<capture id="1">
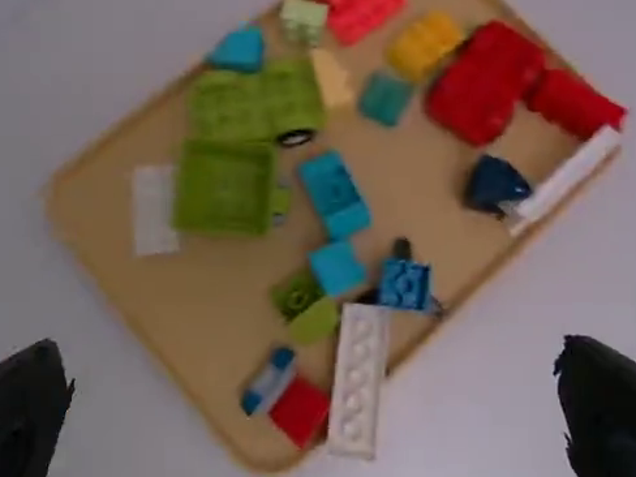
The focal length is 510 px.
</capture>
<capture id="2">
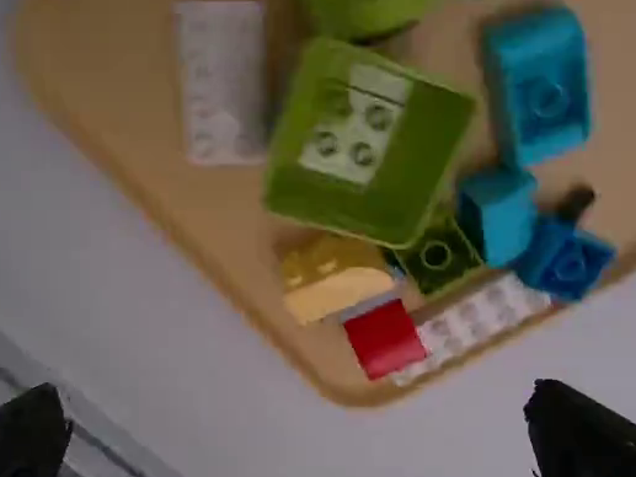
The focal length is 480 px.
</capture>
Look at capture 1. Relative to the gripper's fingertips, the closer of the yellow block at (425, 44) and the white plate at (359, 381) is the white plate.
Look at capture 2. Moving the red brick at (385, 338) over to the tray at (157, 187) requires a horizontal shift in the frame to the left.
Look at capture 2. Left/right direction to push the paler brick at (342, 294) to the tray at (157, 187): left.
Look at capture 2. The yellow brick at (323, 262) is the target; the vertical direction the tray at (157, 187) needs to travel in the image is down.
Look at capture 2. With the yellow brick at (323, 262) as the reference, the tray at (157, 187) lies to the left in the picture.
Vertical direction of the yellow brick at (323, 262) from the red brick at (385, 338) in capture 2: up
